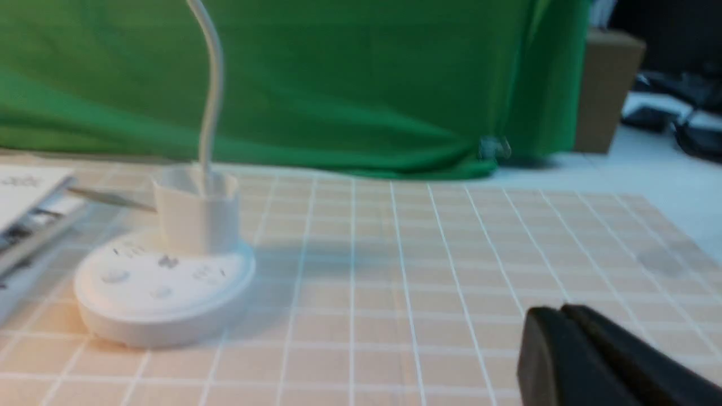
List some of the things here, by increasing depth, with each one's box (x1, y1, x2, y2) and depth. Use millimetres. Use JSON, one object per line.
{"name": "white desk lamp", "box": [74, 0, 256, 347], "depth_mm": 389}
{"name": "green cloth", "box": [0, 0, 588, 179], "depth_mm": 632}
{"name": "brown cardboard box", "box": [574, 28, 645, 153], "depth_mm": 742}

